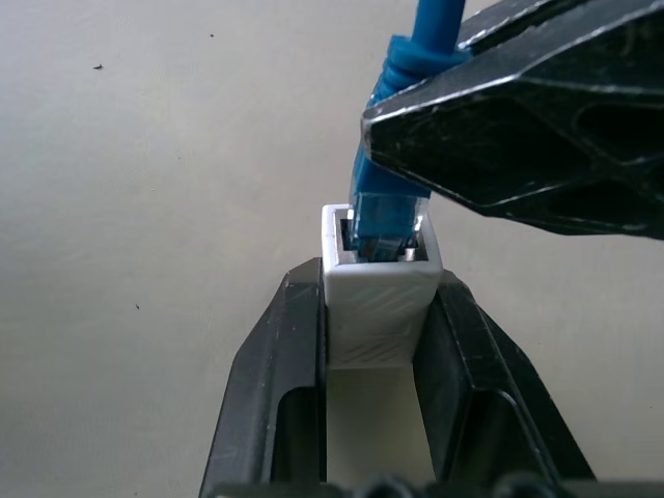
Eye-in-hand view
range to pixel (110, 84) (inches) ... 4.8
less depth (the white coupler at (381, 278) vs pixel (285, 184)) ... white coupler at (381, 278)
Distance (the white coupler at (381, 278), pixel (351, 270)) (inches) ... 0.2
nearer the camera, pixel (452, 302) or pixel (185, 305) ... pixel (452, 302)
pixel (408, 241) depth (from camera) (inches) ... 2.9
